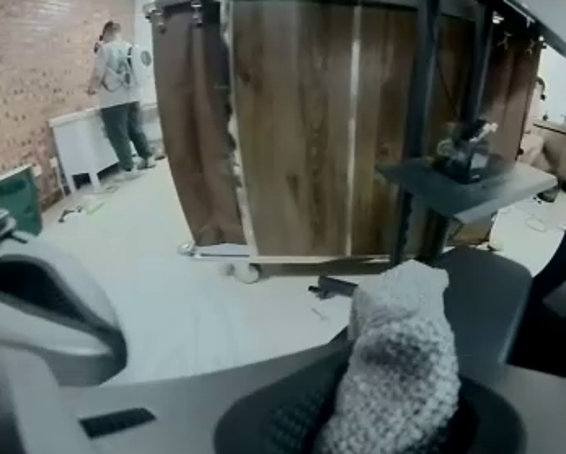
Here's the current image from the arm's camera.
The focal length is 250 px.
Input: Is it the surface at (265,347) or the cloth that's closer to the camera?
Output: The cloth
